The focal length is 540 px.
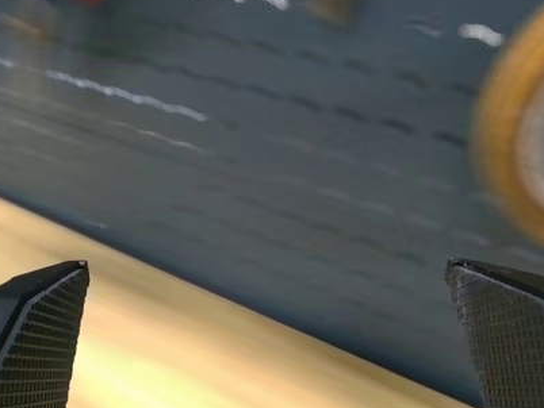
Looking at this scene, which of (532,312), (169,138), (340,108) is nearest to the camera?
(532,312)

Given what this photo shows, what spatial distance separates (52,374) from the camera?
3.15 inches

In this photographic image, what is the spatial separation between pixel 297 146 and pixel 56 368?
22.3cm

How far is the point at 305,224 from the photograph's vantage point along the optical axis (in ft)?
1.073

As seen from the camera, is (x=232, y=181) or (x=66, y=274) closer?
(x=66, y=274)

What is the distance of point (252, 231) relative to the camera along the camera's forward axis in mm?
347

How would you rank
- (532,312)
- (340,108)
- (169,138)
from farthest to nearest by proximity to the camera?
(169,138) > (340,108) > (532,312)

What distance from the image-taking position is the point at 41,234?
383mm

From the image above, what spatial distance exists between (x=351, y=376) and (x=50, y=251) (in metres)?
0.223

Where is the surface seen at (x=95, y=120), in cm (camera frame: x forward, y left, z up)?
(34.6, 11.7, 5.5)

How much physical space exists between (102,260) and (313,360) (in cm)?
15.6

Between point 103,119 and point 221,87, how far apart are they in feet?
0.323

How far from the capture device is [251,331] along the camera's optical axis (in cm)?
33.2

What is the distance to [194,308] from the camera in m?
0.338

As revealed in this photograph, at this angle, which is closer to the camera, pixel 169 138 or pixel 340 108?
pixel 340 108

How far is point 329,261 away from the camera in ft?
1.103

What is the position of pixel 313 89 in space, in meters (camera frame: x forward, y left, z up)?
(0.269, -0.020, 0.056)

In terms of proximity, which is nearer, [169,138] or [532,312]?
[532,312]

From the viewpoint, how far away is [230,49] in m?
0.273

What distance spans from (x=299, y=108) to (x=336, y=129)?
0.021m

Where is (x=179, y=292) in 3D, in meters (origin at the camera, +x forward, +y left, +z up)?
(0.342, 0.060, -0.058)

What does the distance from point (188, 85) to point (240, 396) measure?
0.597 feet

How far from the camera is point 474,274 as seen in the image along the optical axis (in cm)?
9.9
